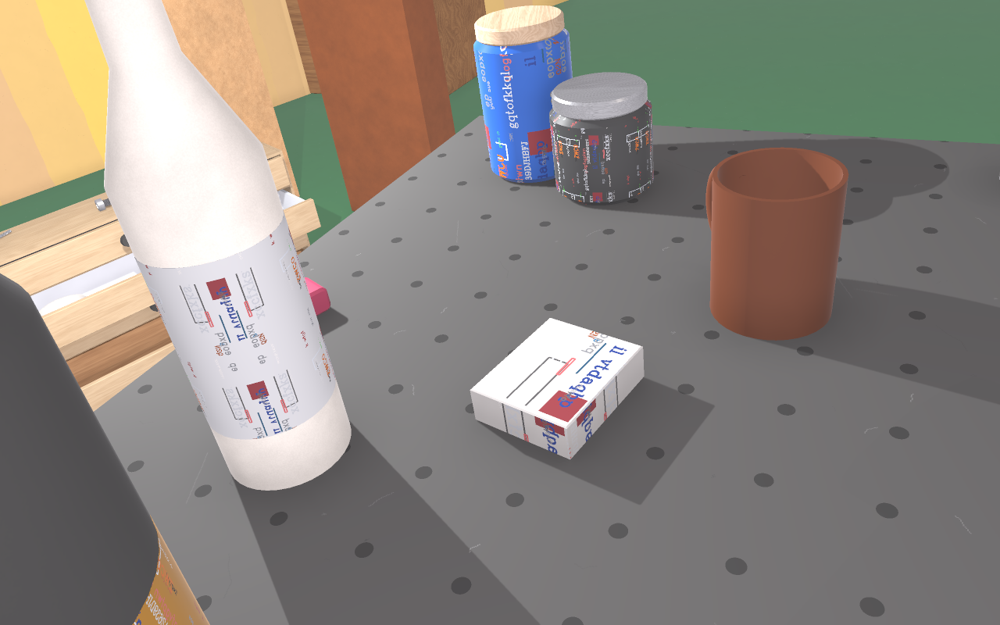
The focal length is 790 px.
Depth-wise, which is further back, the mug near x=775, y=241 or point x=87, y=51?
point x=87, y=51
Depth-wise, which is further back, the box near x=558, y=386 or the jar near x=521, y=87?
the jar
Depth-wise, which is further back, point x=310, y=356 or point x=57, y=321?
point x=57, y=321
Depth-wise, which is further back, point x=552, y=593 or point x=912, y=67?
point x=912, y=67
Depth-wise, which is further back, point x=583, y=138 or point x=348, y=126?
point x=348, y=126
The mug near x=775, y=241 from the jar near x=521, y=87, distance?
about 12.4 inches
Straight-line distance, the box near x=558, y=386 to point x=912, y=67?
about 117.0 inches
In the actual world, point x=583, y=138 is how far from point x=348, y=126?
about 68.5 inches
